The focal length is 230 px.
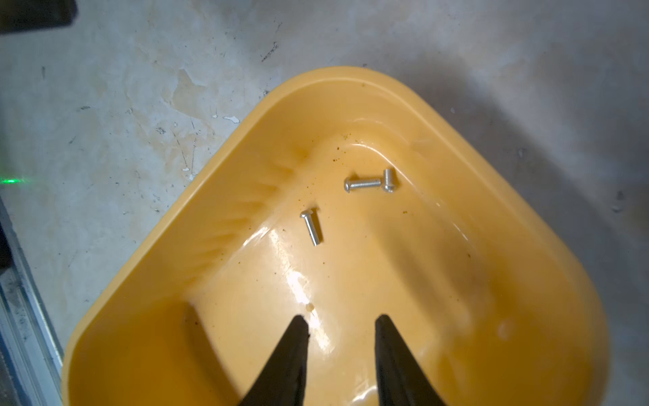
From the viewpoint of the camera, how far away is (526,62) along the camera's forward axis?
134 millimetres

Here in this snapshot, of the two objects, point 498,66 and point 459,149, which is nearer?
point 459,149

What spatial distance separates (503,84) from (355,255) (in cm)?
13.4

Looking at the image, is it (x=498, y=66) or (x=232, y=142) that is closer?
(x=232, y=142)

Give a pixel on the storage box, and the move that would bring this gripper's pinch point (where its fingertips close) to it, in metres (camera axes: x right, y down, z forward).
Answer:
(245, 196), offset (-0.055, -0.053, 0.044)

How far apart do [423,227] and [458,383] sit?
87 millimetres

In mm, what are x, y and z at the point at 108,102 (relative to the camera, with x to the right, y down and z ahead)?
(-197, -82, 204)

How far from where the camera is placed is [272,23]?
0.169 metres

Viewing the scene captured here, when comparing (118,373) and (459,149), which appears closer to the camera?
(459,149)

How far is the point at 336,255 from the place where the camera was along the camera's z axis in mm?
157

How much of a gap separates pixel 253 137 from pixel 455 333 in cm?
15.8

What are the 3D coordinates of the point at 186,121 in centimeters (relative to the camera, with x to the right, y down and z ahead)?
(-11.5, -6.1, 18.6)

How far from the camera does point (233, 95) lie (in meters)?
0.177

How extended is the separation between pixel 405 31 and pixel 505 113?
0.079 meters

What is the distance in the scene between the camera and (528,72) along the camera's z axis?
0.134m

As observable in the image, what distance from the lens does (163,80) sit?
19.1 cm

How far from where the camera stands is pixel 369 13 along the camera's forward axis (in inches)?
6.03

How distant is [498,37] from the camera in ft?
0.449
